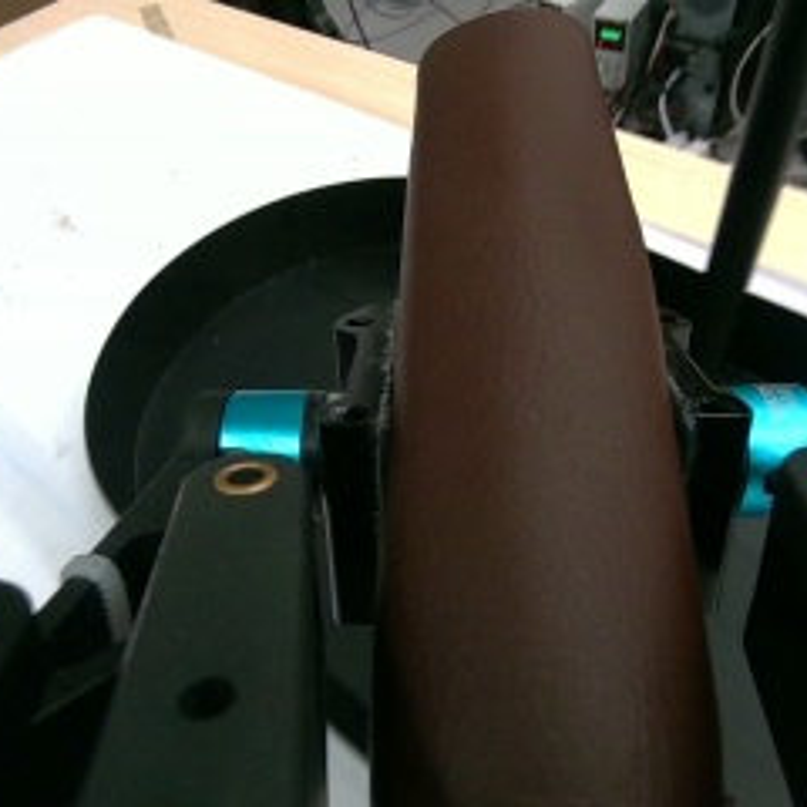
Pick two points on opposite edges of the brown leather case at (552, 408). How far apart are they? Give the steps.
Real size ~ 3.3 cm
Edges: (391, 408), (667, 408)
Size in the image = 667 - 391 = 276 px
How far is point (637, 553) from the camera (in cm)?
7.5
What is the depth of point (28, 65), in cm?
40.2
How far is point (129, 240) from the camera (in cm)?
29.2
